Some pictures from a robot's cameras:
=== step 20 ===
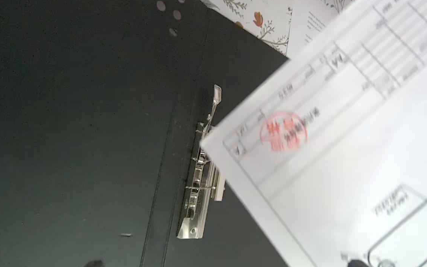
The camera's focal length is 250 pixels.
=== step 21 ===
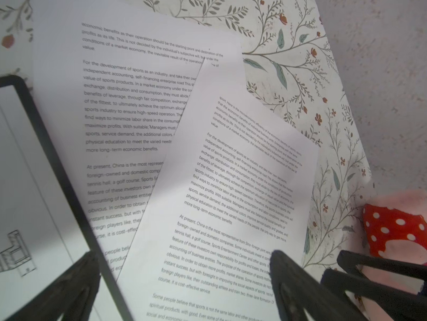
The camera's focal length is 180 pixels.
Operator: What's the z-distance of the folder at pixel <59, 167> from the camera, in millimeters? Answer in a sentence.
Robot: The estimated depth of the folder at pixel <59, 167> from the camera is 117 mm.
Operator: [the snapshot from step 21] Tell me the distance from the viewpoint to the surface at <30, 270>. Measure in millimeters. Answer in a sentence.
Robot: The surface at <30, 270> is at a depth of 102 mm.
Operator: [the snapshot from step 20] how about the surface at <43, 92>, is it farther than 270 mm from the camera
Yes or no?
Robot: No.
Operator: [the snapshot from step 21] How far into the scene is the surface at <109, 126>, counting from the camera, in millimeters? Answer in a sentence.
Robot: The surface at <109, 126> has a depth from the camera of 140 mm.
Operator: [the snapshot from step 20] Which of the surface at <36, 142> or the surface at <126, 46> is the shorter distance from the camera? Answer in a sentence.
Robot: For the surface at <36, 142> versus the surface at <126, 46>, closer to the camera is the surface at <36, 142>.
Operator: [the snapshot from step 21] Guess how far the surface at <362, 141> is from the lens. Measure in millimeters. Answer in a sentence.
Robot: Along the camera's viewing axis, the surface at <362, 141> is 398 mm out.
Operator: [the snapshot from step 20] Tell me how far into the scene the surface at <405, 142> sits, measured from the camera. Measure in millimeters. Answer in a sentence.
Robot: From where the picture was taken, the surface at <405, 142> is about 118 mm away.
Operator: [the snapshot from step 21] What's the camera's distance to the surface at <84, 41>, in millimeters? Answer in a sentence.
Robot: From the lens, the surface at <84, 41> is about 136 mm away.
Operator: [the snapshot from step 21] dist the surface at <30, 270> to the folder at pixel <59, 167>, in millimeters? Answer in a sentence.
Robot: distance from the surface at <30, 270> to the folder at pixel <59, 167> is roughly 65 mm
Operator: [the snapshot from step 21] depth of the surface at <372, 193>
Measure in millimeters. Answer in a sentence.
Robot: The estimated depth of the surface at <372, 193> from the camera is 360 mm.
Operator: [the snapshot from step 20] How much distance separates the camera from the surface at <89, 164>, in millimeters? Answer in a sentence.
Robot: From the lens, the surface at <89, 164> is about 187 mm away.
